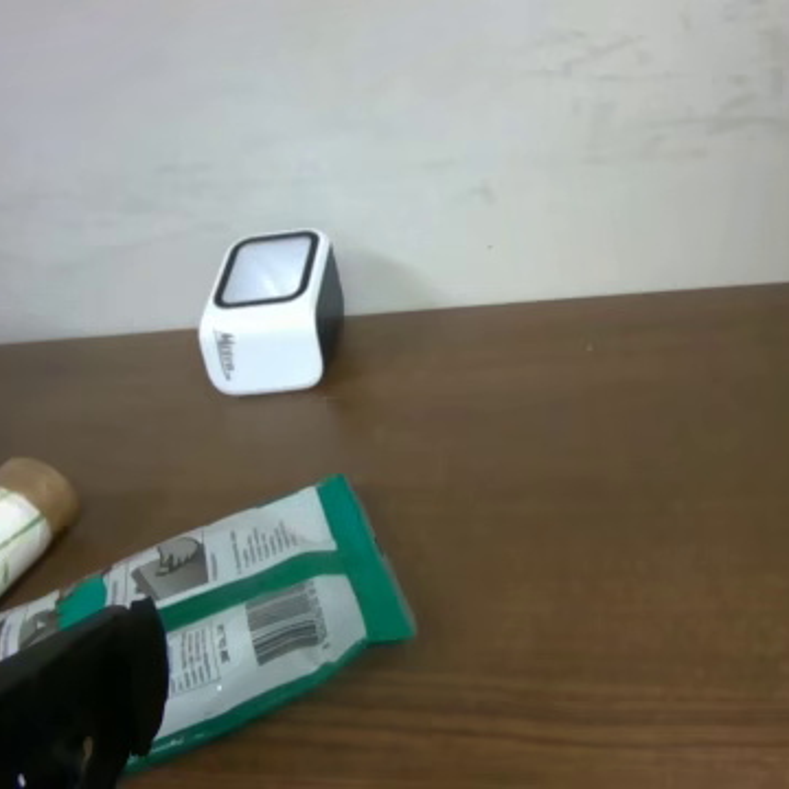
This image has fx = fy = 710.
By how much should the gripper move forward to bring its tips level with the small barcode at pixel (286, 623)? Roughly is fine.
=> around 17 cm
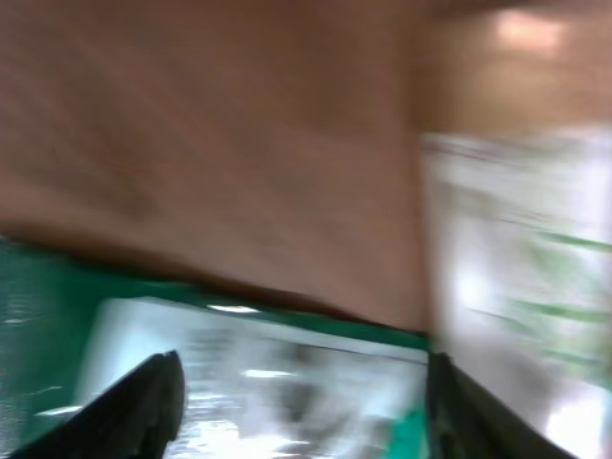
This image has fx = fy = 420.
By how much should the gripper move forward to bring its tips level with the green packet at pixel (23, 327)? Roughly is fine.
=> around 2 cm
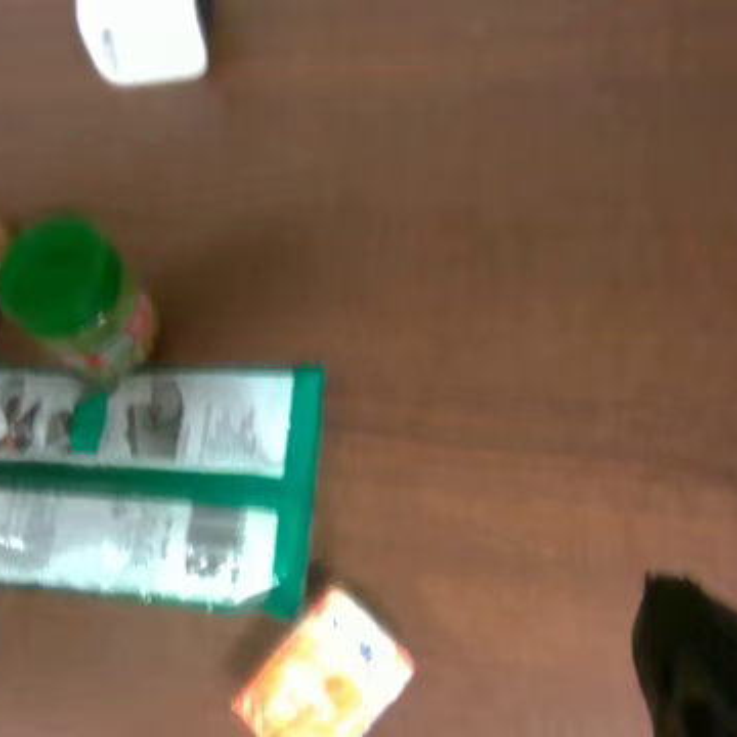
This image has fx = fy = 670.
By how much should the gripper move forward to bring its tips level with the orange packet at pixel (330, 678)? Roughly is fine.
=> around 15 cm
